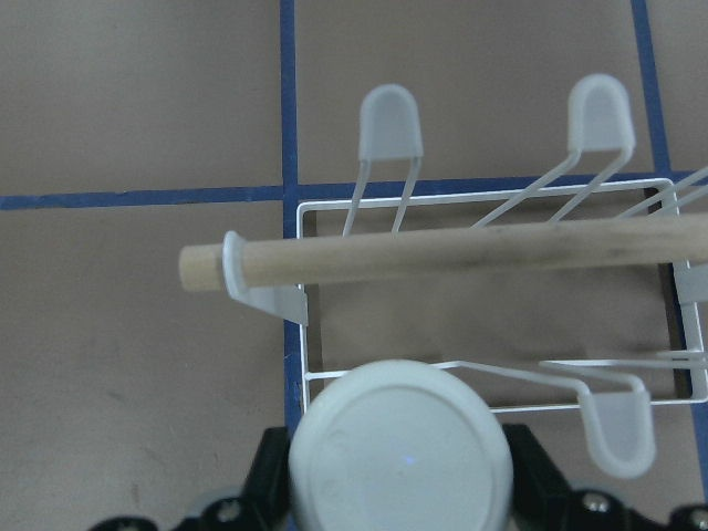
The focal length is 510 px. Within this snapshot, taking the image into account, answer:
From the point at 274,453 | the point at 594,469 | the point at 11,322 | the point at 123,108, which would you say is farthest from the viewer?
the point at 123,108

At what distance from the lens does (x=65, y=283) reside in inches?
12.70

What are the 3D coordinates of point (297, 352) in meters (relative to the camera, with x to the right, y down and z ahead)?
(-0.038, 0.055, 0.309)

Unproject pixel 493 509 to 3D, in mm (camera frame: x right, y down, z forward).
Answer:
(33, 62, 127)

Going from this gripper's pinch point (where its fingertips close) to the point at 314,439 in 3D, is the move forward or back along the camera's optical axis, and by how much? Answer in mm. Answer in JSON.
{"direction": "back", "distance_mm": 27}

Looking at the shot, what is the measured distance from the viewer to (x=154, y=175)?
334mm

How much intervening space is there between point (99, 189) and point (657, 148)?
1.183 feet

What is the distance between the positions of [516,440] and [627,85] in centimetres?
28.4

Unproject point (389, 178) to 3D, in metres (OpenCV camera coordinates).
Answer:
(0.019, -0.054, 0.327)

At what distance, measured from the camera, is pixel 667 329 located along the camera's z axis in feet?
0.998

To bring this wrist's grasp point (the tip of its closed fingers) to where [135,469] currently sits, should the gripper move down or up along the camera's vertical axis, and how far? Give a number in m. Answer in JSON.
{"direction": "down", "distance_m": 0.062}

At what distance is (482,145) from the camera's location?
0.329 m

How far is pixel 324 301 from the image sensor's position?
31.5 cm

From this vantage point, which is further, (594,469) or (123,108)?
(123,108)

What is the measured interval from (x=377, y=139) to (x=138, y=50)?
26.5 centimetres

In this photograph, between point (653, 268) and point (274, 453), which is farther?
point (653, 268)

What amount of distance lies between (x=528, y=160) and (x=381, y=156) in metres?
0.191

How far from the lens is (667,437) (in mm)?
293

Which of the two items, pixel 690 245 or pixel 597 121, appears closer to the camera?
pixel 690 245

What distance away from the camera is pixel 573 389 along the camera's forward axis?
0.296 metres

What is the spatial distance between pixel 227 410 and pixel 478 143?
0.228 meters

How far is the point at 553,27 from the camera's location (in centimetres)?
34.2

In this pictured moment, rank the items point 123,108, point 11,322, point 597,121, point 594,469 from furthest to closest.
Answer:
point 123,108, point 11,322, point 594,469, point 597,121

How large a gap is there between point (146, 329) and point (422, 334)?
0.556ft

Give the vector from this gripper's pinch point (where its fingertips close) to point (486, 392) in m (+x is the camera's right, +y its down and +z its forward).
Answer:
(0.063, 0.017, 0.142)

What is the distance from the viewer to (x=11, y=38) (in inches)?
14.01

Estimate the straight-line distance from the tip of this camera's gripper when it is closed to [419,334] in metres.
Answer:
0.152
